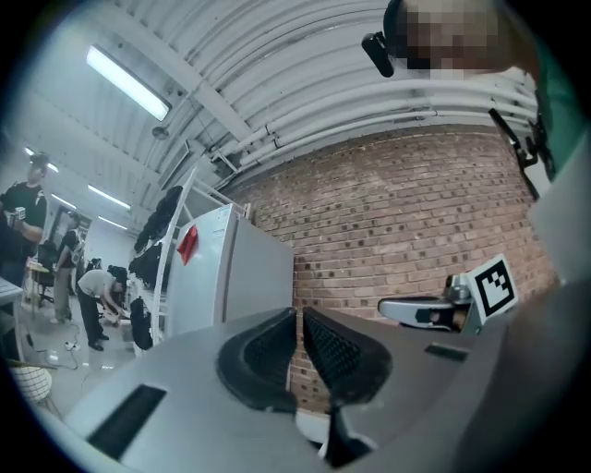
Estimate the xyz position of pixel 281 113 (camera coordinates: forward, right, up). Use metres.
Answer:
(1.243, -0.165, 1.370)

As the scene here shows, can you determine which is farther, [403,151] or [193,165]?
[193,165]

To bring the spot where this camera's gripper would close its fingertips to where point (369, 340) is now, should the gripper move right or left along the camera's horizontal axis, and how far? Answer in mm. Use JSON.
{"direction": "right", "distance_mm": 27}

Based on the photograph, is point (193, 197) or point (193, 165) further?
point (193, 165)

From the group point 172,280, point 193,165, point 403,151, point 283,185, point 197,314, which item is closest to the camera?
point 197,314

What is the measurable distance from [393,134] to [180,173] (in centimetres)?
268.9

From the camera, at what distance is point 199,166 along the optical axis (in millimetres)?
1494

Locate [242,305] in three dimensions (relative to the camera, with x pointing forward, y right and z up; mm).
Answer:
(483, -205, -264)

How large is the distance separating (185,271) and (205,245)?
184mm

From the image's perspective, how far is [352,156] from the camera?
3.534ft

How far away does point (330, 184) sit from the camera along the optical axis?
1081mm

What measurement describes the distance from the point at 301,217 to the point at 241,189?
3.493ft

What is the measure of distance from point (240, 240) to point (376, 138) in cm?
142.8

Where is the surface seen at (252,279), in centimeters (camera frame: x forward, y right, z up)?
(56.0, -18.3, -18.1)

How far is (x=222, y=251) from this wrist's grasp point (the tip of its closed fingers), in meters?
0.415

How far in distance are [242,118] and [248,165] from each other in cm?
58.8

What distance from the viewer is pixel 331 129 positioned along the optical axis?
105.4cm

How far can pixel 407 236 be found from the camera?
700mm

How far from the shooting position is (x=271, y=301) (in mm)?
647

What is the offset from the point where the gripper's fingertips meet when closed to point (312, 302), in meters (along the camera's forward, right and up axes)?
(0.725, 0.097, -0.368)

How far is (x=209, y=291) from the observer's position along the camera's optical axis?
400mm

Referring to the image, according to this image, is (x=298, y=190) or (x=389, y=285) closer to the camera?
(x=389, y=285)

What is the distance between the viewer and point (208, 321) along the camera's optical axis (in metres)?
0.361

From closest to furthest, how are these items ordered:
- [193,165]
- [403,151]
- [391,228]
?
1. [391,228]
2. [403,151]
3. [193,165]

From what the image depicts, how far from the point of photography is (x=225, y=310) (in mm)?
413

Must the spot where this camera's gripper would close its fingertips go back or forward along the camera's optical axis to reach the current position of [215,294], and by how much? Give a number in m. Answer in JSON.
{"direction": "forward", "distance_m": 0.276}

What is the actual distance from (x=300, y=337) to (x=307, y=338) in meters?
0.898
